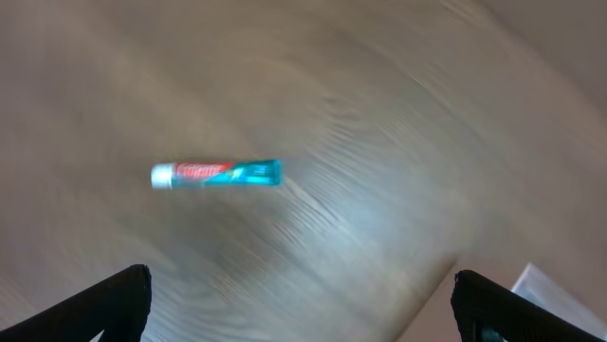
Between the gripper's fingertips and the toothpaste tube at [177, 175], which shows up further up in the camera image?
the toothpaste tube at [177, 175]
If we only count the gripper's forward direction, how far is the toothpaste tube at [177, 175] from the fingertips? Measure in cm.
about 25.5cm
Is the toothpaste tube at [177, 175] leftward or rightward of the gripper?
left
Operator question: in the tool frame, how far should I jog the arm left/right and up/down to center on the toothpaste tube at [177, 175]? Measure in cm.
left: 15.0cm and down: 9.2cm
